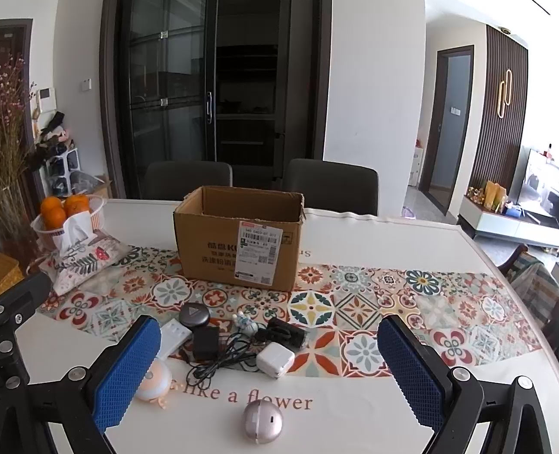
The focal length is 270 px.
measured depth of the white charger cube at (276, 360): 0.346 m.
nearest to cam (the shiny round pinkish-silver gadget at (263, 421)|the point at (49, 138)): The shiny round pinkish-silver gadget at (263, 421).
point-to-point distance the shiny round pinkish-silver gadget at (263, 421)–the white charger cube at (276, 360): 0.099 m.
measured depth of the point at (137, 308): 0.446 m.
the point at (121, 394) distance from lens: 0.065 m.
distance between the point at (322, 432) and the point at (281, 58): 1.894 m.
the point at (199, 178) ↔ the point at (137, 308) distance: 0.586 m.
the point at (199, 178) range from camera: 0.927 m.
